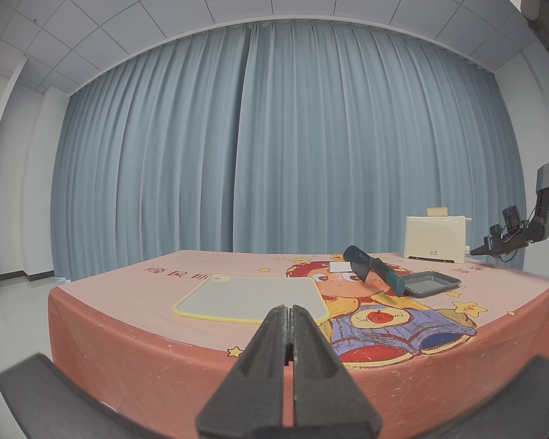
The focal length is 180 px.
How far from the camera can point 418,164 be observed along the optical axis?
108.1 cm

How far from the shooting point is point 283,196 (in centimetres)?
119.2

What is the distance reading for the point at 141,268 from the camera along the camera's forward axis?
17.67 inches

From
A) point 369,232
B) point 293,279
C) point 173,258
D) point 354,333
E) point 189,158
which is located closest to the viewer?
point 354,333

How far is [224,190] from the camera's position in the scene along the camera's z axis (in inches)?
47.01

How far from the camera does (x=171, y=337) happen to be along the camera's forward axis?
0.604 feet

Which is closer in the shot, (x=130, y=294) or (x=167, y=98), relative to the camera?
(x=130, y=294)

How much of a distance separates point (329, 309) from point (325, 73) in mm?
1601

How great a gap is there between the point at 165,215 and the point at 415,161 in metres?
1.934

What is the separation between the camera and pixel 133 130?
128.9cm

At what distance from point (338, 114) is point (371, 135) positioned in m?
0.281

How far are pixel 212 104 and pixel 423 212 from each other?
5.867 feet

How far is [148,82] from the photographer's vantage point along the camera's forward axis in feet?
4.132

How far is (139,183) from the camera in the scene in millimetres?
1291

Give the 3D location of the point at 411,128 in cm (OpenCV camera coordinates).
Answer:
(104.3, -69.9, 107.1)

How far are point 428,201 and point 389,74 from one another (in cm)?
109.3

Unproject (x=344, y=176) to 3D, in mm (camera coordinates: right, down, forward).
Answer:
(464, -288, 1143)

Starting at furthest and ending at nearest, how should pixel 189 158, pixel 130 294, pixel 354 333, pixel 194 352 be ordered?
pixel 189 158 → pixel 130 294 → pixel 354 333 → pixel 194 352

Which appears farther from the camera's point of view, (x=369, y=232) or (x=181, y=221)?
(x=181, y=221)

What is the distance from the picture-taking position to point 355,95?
1122 mm

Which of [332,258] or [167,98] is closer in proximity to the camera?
[332,258]

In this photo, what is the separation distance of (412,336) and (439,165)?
1.514 metres

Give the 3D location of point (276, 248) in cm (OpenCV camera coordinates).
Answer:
(1.6, 19.7, 121.6)
